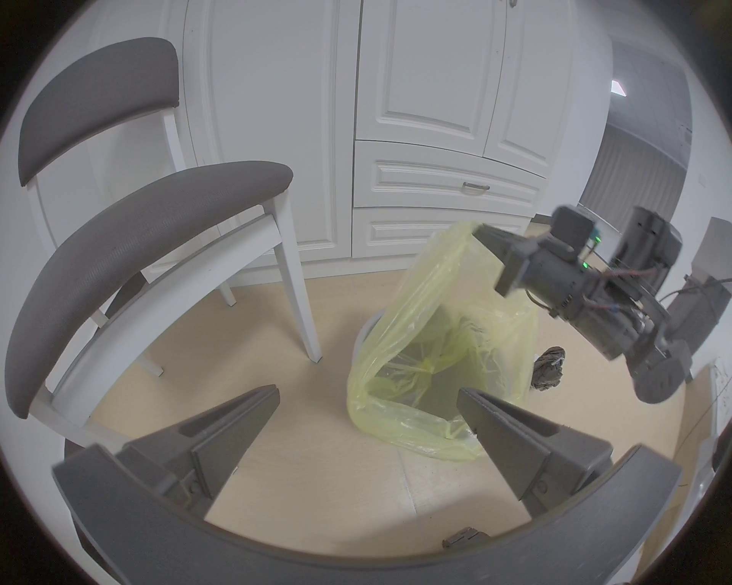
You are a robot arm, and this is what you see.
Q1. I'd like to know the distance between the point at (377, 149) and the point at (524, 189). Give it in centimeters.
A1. 59.2 centimeters

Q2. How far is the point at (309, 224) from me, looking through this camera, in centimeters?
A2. 55.0 centimeters

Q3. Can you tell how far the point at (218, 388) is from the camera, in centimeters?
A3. 40.1 centimeters

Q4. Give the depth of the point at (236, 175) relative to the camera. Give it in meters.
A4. 0.159 meters

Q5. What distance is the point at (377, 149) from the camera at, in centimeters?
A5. 43.2 centimeters

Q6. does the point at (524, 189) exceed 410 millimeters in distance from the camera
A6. yes

